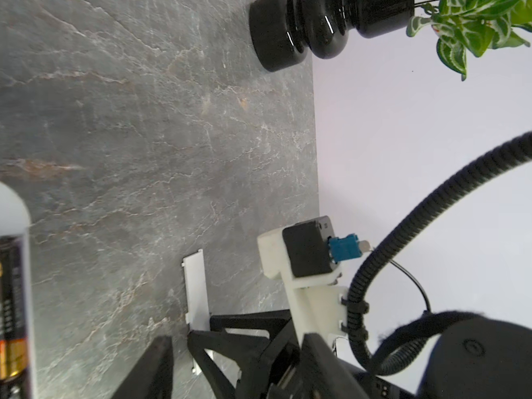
Operator: Please estimate the fingertips' distance from the thin white cover strip located at column 195, row 285.
Options: 149 mm | 79 mm
Robot: 149 mm
